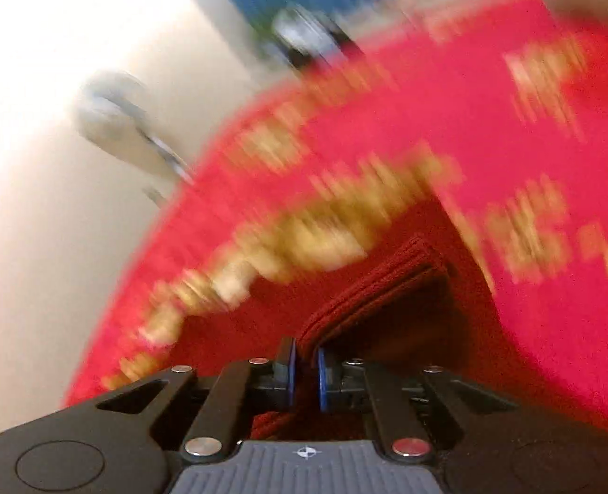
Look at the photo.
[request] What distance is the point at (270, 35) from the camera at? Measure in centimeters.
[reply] Depth: 175.5 centimeters.
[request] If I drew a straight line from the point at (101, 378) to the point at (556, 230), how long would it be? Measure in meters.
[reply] roughly 0.587 meters
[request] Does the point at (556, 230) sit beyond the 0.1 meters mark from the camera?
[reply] yes
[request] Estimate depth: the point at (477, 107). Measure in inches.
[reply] The depth is 16.8 inches.
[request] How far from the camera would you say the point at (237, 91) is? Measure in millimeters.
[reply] About 1759 millimeters from the camera.
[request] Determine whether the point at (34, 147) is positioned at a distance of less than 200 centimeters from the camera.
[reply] yes
